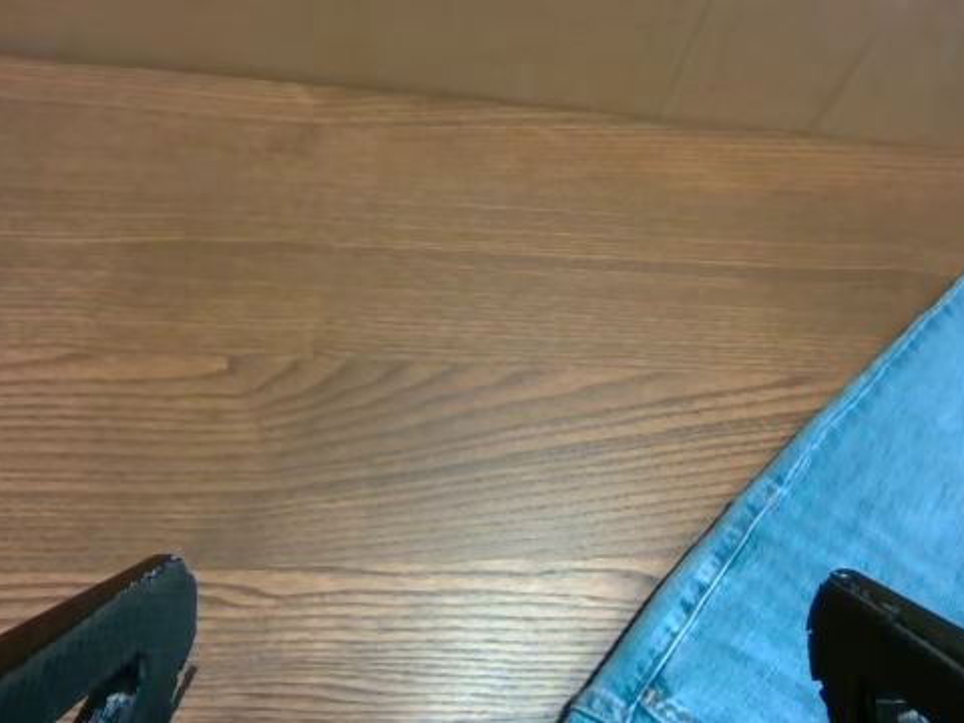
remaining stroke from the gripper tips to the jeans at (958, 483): 27cm
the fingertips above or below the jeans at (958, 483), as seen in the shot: below
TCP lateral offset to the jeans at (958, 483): 29cm to the right
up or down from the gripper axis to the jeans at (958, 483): down
